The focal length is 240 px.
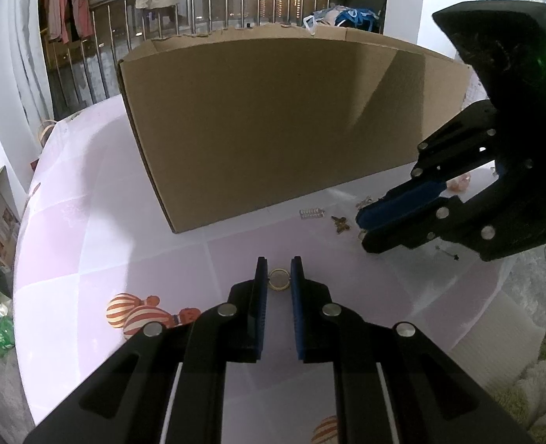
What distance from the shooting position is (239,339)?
0.070m

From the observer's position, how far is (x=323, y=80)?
11.3 centimetres

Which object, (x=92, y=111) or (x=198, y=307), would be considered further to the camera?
(x=92, y=111)

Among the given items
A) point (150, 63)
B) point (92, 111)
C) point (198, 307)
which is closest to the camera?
point (150, 63)

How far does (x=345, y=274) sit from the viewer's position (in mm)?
138

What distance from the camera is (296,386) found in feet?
0.314

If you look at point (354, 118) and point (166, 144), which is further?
point (354, 118)

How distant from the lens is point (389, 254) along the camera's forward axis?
0.147 meters

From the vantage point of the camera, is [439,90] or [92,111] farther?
[92,111]

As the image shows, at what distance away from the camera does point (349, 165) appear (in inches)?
7.03

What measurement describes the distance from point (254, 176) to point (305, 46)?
0.270 feet

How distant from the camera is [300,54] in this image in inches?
3.82

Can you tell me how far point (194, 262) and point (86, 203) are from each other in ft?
0.452

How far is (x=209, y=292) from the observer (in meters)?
0.130

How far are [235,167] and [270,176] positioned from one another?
2.6 cm

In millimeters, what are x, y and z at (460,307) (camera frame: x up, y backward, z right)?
(-59, -116, 122)

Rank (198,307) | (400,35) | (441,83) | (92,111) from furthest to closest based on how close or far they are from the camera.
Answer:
(400,35)
(92,111)
(441,83)
(198,307)

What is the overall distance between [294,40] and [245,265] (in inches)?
4.96

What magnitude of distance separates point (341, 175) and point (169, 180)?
0.128 meters

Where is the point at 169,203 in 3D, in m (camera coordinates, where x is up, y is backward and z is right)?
(0.011, -0.136, -0.062)

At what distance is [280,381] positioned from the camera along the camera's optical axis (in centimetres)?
9.8

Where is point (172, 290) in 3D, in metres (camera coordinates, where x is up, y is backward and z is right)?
(-0.041, -0.129, -0.059)

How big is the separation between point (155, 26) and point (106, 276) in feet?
7.654
